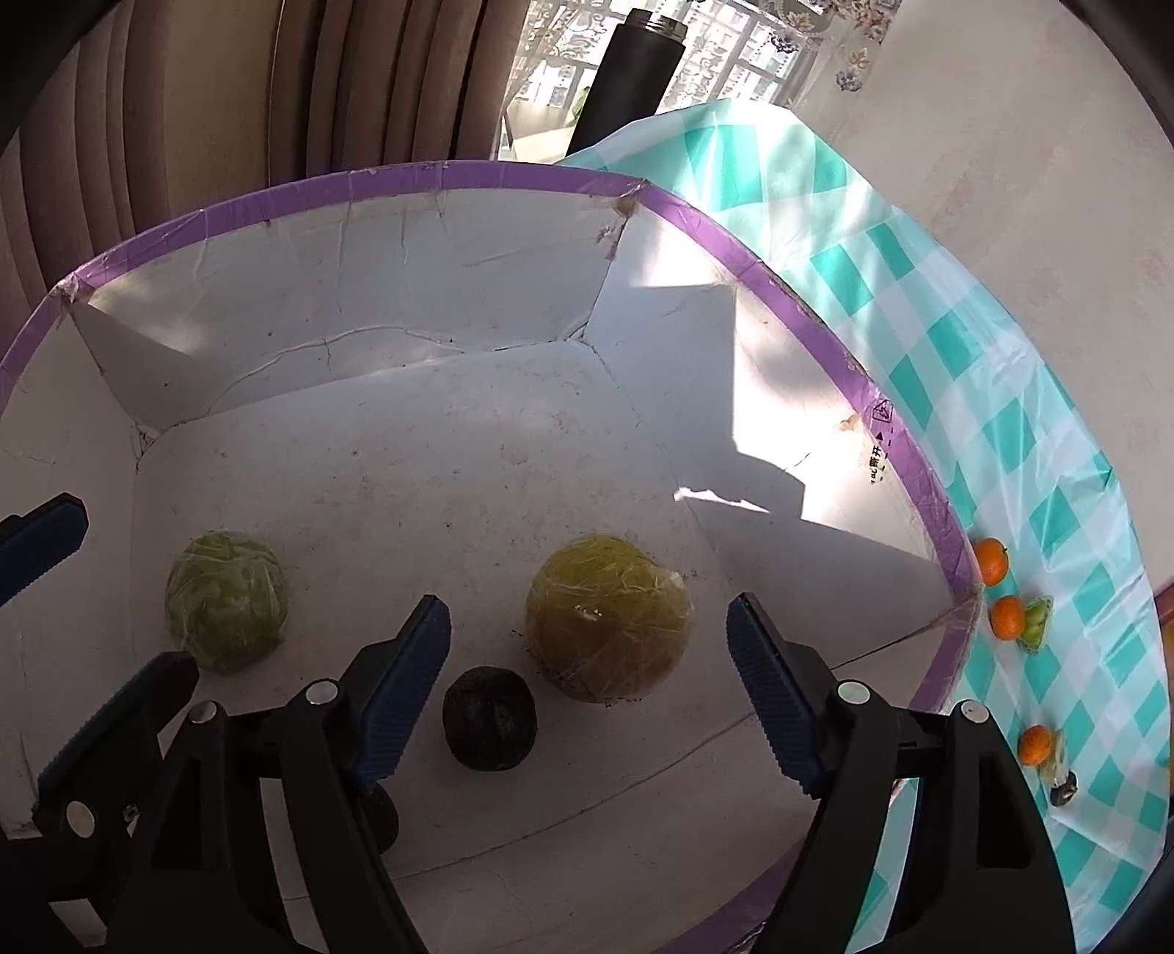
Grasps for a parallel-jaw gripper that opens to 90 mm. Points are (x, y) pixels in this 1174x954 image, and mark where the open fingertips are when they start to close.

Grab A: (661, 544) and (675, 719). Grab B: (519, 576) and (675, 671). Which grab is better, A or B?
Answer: B

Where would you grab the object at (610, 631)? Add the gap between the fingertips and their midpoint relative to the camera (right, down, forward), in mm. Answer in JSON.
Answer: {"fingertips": [[527, 551], [668, 702]], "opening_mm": 86, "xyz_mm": [2, 58, 178]}

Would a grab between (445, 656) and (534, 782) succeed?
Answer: Yes

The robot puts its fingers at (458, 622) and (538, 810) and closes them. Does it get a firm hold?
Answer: Yes

